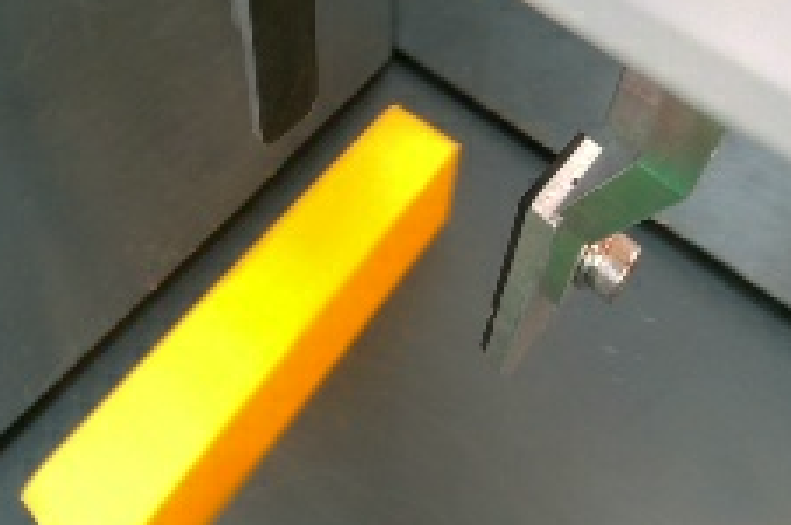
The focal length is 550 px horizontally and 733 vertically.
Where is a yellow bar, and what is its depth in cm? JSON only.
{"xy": [138, 484], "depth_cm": 17.4}
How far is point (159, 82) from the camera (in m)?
0.245
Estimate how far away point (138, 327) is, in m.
0.246
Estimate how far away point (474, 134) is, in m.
0.310
